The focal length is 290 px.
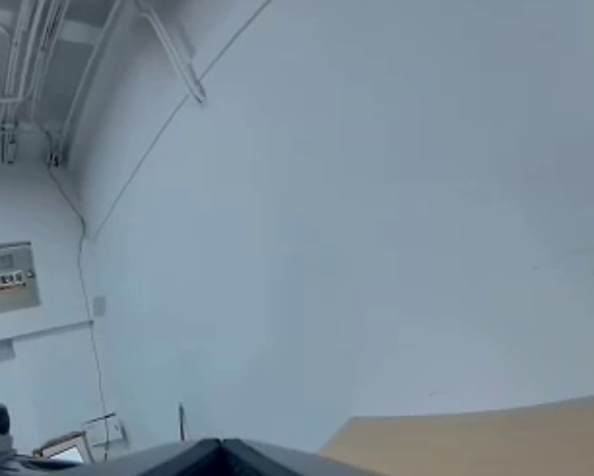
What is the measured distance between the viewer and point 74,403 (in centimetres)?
146.4

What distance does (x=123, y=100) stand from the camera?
1.463 metres

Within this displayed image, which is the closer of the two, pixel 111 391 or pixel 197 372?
pixel 197 372

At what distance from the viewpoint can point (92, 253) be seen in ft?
6.052

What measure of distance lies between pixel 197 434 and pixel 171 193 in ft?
4.011

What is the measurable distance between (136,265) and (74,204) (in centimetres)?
113.8

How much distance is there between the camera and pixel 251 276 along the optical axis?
100.2 cm

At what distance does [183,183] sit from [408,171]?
872 mm

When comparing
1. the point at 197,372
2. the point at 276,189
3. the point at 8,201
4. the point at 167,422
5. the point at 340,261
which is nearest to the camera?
the point at 340,261

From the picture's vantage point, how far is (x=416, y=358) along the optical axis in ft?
2.316

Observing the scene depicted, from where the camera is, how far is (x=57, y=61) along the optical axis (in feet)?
4.592

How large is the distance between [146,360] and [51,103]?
194.3 cm

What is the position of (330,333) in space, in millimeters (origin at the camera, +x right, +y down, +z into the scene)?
(107, 273, 843)

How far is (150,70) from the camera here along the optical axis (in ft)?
4.284

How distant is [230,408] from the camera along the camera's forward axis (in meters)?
1.080

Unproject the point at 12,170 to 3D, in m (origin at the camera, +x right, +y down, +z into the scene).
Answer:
(-2.180, -0.686, 1.674)

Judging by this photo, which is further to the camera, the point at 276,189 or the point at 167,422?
the point at 167,422

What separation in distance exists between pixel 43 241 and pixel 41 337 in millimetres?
741

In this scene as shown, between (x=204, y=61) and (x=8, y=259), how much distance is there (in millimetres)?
1889

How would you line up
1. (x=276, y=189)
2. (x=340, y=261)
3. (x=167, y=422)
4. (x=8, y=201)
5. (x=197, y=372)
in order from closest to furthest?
(x=340, y=261)
(x=276, y=189)
(x=197, y=372)
(x=167, y=422)
(x=8, y=201)

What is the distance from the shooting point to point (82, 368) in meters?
1.605

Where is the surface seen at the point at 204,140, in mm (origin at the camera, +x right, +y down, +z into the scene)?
(-341, -389, 1109)

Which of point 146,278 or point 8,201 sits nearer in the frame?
point 146,278
